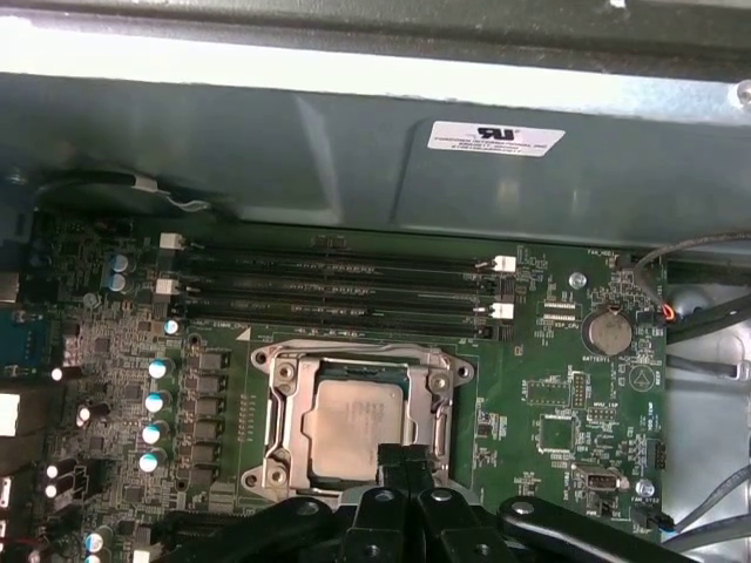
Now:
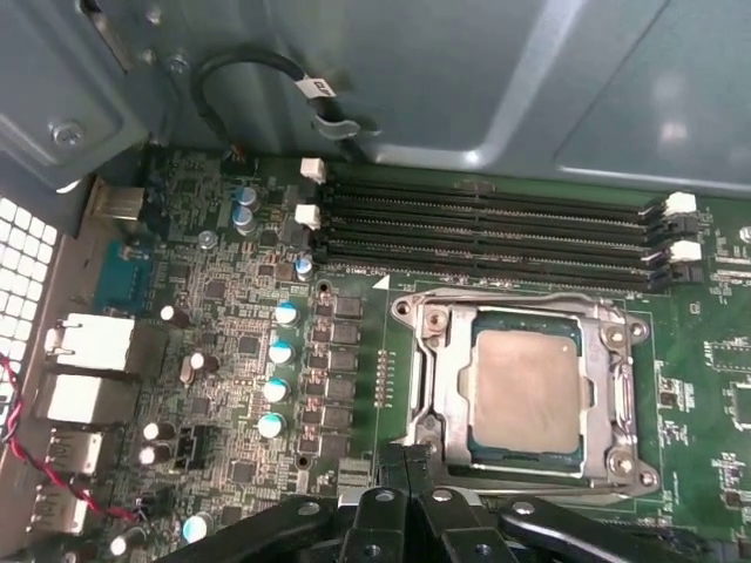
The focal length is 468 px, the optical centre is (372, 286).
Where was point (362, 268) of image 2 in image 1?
[226, 322]
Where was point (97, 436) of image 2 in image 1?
[8, 480]
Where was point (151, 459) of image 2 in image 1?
[54, 493]
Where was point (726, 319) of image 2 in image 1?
[545, 360]
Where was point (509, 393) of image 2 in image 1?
[344, 433]
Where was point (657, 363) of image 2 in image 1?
[479, 399]
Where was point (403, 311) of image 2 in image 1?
[261, 360]
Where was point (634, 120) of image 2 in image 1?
[442, 208]
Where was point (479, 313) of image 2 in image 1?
[323, 364]
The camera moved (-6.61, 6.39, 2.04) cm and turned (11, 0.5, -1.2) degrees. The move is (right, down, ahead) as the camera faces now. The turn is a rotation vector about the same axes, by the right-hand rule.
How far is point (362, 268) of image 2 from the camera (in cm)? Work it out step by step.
Same point in image 1: (226, 322)
Lens distortion: small
With the camera's turn undone = (226, 322) rotated by (-11, -0.5, 1.2) degrees = (215, 412)
Parallax in x = 215 - 362 = -147 px
Pixels from centre = 215 - 372 = -157 px
Depth = (focal length · move right - pixels from centre · move ahead) / parallax = (468 · (-6.61) - (-157) · 2.04) / (-147) = (-3093.48 - (-320.28)) / (-147) = -2773.2 / (-147) = 18.9 cm
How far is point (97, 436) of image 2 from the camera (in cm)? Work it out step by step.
Same point in image 1: (8, 480)
Lens distortion: small
With the camera's turn undone = (8, 480) rotated by (-11, -0.5, 1.2) degrees = (-43, 589)
Parallax in y = 589 - 436 = 153 px
Pixels from centre = 589 - 286 = 303 px
Depth = (focal length · move down - pixels from centre · move ahead) / parallax = (468 · 6.39 - 303 · 2.04) / 153 = (2990.52 - 618.12) / 153 = 2372.4 / 153 = 15.5 cm
